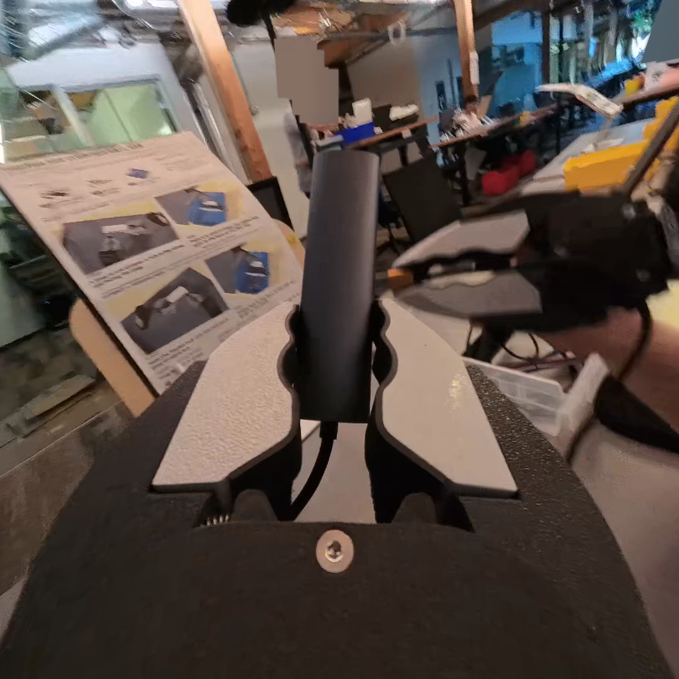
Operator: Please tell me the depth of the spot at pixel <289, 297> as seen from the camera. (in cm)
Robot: roughly 52.4 cm
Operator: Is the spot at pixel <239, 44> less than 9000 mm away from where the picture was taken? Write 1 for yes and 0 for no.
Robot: 1
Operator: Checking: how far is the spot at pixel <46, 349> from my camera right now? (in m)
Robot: roughly 4.608 m
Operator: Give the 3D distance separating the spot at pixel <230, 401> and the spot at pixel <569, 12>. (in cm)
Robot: roughly 750.7 cm
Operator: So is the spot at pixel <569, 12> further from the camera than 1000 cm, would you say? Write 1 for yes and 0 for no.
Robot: 0
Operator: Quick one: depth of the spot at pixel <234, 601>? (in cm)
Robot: roughly 4.5 cm
